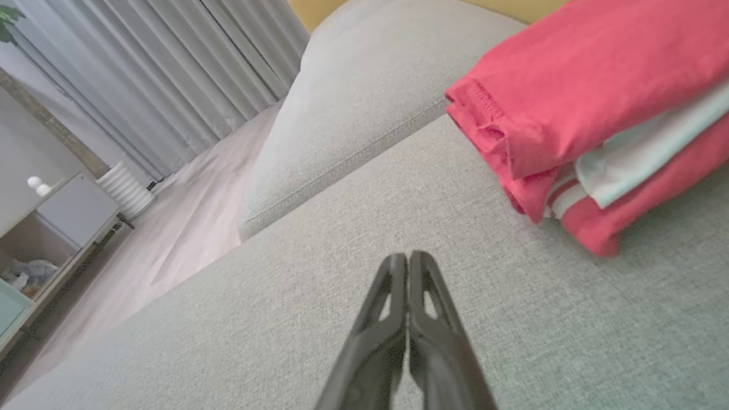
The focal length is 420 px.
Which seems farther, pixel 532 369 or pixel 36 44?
pixel 36 44

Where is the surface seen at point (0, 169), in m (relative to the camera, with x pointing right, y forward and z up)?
(-2.225, 2.738, 0.214)

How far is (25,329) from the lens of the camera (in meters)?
2.300

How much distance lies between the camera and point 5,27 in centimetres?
273.2

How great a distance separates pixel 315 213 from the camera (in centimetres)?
38.9

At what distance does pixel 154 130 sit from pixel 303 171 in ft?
11.888

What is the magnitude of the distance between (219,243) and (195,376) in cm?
151.5

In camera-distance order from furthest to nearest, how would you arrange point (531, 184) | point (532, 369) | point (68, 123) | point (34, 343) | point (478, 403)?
1. point (68, 123)
2. point (34, 343)
3. point (531, 184)
4. point (532, 369)
5. point (478, 403)

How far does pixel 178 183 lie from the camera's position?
130.54 inches

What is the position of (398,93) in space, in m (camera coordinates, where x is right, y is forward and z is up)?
(0.050, 0.616, 0.159)

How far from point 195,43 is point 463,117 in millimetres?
3744

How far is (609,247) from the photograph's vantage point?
0.535 feet

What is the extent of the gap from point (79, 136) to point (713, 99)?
398.6cm

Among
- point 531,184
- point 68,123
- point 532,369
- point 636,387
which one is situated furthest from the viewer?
point 68,123

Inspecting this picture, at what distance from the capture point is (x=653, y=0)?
7.63 inches

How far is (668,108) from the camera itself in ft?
0.509

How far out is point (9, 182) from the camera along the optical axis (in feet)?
8.994

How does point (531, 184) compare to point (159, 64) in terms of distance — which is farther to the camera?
point (159, 64)

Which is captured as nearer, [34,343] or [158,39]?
[34,343]

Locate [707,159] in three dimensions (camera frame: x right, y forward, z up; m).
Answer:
(0.134, 0.152, 0.018)

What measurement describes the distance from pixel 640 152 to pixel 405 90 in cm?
47.6

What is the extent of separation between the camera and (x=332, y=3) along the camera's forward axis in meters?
2.650

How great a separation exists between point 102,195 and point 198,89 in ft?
4.008
